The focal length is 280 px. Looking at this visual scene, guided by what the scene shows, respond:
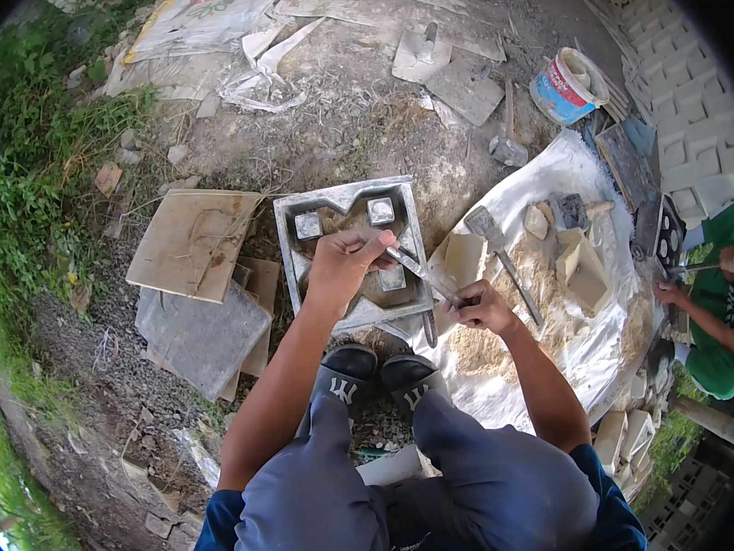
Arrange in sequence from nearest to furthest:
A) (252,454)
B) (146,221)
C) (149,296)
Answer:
(252,454), (149,296), (146,221)

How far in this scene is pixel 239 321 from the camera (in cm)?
50.1

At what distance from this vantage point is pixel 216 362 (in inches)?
19.54

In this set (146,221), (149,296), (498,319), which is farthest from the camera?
(146,221)

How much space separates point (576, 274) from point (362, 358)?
1.913ft

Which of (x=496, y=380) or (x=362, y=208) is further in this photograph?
(x=496, y=380)

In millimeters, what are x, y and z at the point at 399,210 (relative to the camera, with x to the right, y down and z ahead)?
(61, -121, 517)

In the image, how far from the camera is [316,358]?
34.0 cm

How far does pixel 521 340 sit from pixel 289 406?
36.9 centimetres

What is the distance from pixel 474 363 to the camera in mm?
597

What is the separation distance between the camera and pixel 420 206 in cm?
59.5

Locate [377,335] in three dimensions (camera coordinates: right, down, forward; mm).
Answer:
(23, 127, 596)

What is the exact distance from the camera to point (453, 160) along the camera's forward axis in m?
0.596

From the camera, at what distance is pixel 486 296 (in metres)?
0.439

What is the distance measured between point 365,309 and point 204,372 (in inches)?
14.37

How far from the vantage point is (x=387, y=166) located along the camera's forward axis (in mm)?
588

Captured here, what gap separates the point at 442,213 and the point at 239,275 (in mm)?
442

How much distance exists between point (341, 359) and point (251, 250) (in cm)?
29.9

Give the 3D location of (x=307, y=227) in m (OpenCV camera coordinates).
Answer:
(-0.094, -0.077, 0.444)

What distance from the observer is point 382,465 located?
54.1cm

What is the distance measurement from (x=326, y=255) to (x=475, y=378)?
477mm

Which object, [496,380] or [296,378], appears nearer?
[296,378]

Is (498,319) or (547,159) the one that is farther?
(547,159)
